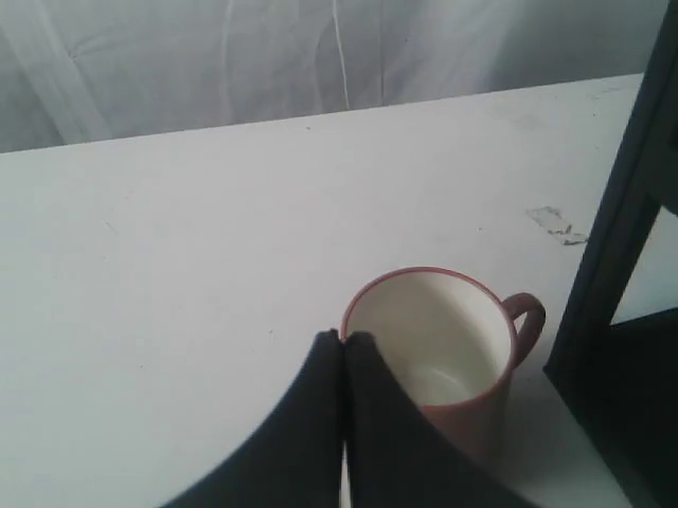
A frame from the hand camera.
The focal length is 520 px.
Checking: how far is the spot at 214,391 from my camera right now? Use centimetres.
33.9
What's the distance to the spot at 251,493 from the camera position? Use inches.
2.4
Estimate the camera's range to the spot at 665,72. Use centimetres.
18.1
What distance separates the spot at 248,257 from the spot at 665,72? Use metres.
0.322
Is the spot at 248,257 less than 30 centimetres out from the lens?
no
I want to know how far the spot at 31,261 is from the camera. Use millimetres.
452
